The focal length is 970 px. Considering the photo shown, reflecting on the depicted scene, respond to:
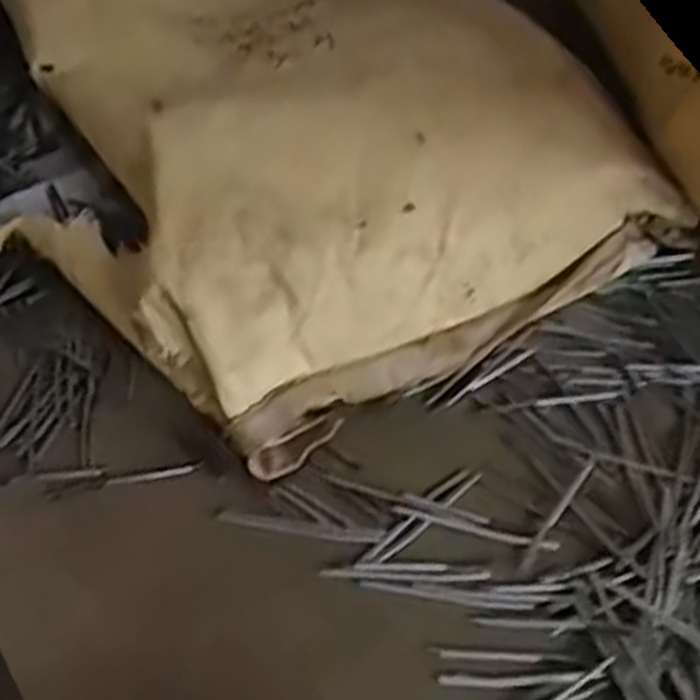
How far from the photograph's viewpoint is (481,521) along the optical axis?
0.646 metres

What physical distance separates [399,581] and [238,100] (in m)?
0.379

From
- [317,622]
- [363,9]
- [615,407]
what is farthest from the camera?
[363,9]

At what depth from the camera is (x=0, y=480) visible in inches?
24.74

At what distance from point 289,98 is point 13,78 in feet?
1.135

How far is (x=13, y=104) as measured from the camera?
0.906 metres

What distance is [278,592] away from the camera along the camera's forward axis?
1.950 ft

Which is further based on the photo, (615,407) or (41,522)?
(615,407)

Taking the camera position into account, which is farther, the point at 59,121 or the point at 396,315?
the point at 59,121

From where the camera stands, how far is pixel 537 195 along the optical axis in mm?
714

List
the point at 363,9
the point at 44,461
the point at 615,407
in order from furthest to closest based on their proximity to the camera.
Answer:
the point at 363,9 > the point at 615,407 > the point at 44,461

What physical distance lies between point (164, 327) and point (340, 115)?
203mm

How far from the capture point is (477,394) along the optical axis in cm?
71.7

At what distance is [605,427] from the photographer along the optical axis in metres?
0.702

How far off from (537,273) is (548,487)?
0.155 metres

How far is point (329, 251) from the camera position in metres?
0.659

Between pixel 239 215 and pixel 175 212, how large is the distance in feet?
0.140

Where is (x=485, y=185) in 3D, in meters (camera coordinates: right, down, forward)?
(0.098, -0.119, 0.703)

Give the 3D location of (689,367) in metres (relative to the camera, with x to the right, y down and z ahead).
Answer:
(0.253, 0.013, 0.748)

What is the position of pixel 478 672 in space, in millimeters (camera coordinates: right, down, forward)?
(73, 184, 575)

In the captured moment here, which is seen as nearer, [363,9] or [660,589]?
[660,589]

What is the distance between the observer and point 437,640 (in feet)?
1.919

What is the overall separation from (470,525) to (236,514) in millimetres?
151
